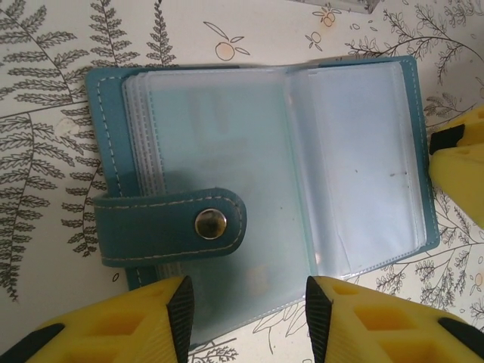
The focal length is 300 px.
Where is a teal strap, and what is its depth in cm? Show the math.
Pixel: (144, 231)
Edge pixels: (98, 232), (246, 223)
Size in pixels = √((246 - 98)² + (232 - 223)²) = 148 px
Physical size ≈ 4.5 cm
Depth = focal length · physical size / size in pixels = 300 · 4.5 / 148 = 9.1 cm
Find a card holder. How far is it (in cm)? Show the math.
Pixel: (320, 147)
Edge pixels: (250, 69), (284, 305)
Size in pixels = √((284 - 250)² + (305 - 69)²) = 238 px
Physical size ≈ 9.6 cm
Depth = focal length · physical size / size in pixels = 300 · 9.6 / 238 = 12.1 cm
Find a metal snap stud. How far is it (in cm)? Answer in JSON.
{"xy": [210, 221], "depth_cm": 8.9}
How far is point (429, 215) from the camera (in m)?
0.154
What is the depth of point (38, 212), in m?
0.092
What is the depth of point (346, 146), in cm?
13.4
